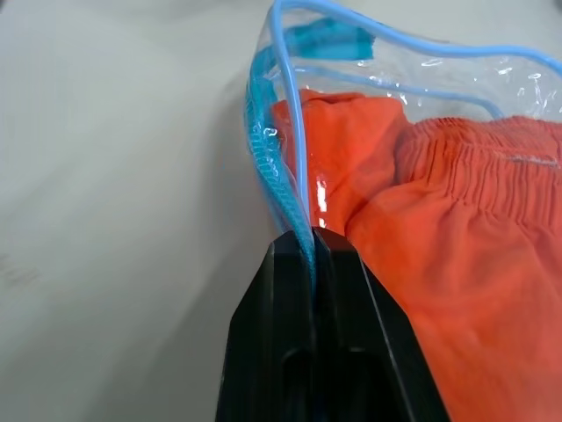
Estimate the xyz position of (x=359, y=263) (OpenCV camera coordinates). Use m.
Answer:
(0.017, 0.011, 0.072)

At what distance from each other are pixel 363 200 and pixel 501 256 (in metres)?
0.053

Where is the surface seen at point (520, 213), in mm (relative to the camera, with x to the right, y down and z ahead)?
(97, 1, 137)

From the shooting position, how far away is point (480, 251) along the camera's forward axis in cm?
12.3

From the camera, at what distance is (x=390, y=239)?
115 millimetres

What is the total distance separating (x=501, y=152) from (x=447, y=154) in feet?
0.092

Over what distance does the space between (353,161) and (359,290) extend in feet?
0.223

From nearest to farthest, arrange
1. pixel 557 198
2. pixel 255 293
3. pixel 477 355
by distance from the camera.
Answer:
1. pixel 255 293
2. pixel 477 355
3. pixel 557 198

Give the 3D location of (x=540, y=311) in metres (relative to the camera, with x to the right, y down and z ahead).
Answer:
(0.085, 0.033, 0.111)

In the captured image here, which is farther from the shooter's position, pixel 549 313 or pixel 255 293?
pixel 549 313

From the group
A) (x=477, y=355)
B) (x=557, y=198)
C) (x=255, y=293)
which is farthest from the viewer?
(x=557, y=198)

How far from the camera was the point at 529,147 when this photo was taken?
0.154 metres

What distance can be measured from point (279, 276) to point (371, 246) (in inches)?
2.16

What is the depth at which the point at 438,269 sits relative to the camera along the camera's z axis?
114mm

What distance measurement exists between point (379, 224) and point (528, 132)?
0.337ft

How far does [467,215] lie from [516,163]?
41 mm

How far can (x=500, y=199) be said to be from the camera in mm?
138

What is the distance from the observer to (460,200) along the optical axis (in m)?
0.133

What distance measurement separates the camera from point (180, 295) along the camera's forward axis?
0.125 m

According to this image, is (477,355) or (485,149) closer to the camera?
(477,355)

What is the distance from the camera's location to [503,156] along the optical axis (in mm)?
147

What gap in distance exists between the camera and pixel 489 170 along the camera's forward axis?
0.466ft
